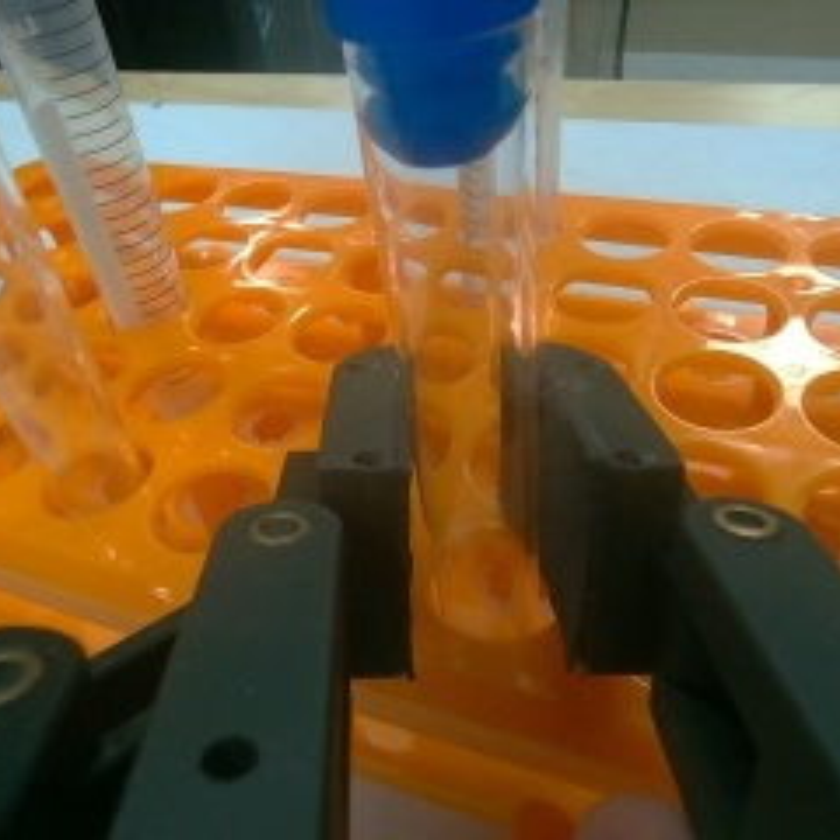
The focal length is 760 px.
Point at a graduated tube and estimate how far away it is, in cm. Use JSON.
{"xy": [50, 43], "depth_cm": 11.4}
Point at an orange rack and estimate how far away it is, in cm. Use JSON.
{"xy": [796, 330], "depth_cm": 13.0}
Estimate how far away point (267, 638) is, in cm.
5.7
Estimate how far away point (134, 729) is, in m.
0.06
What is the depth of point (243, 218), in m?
0.18
